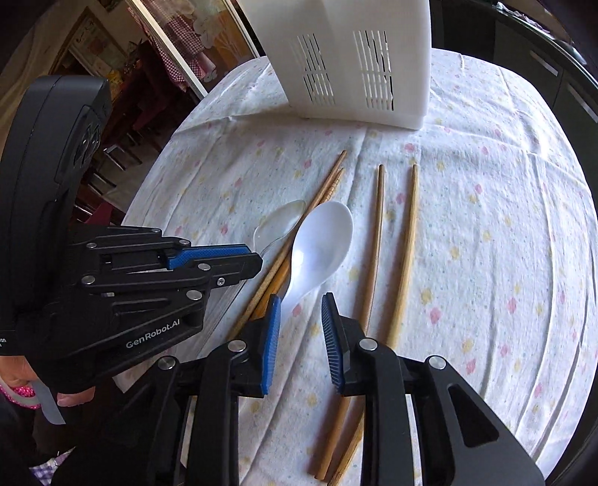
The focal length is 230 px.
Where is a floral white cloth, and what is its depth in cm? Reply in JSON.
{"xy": [480, 221], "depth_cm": 12.4}
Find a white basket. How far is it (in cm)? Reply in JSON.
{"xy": [345, 60], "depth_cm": 12.9}
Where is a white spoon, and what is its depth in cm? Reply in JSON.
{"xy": [322, 240], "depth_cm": 15.0}
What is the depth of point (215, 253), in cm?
14.1
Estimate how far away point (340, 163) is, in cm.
17.4
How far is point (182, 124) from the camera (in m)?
0.31
